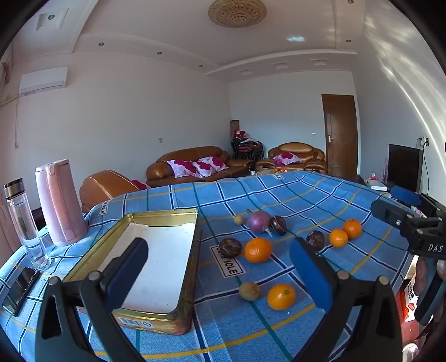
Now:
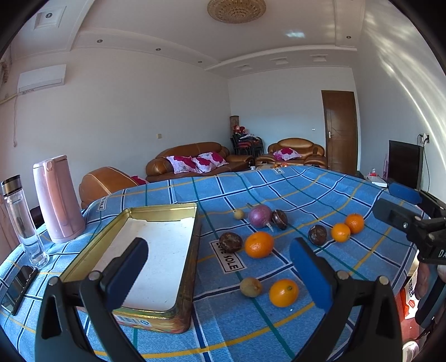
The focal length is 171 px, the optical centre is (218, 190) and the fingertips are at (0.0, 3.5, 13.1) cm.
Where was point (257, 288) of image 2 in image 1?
[255, 292]
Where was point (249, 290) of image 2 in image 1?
[248, 294]
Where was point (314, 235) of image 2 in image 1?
[312, 241]
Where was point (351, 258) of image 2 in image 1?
[348, 263]
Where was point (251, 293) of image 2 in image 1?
[250, 297]
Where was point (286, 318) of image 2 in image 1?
[284, 320]
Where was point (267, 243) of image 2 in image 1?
[265, 248]
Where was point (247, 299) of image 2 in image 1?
[246, 303]
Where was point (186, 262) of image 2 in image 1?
[187, 267]
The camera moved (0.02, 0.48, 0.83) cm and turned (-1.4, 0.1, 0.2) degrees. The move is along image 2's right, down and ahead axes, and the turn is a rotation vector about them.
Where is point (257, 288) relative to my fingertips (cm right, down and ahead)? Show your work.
Same point in image 1: (255, 292)
Lens distortion: too large to triangulate
Depth by eye ≈ 17.8 cm
Right of the camera ≈ 4.7 cm
Down from the camera ≈ 11.8 cm
Offset = (right, down, depth) − fingertips = (4.7, 11.8, 17.8) − (0.0, 3.5, 13.1) = (4.7, 8.3, 4.7) cm
Between the fingers? no
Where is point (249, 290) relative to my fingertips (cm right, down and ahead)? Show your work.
Same point in image 1: (248, 294)
Lens distortion: too large to triangulate
Depth by eye ≈ 17.8 cm
Right of the camera ≈ 3.8 cm
Down from the camera ≈ 12.1 cm
Offset = (right, down, depth) − fingertips = (3.8, 12.1, 17.8) − (0.0, 3.5, 13.1) = (3.8, 8.6, 4.7) cm
Between the fingers? no
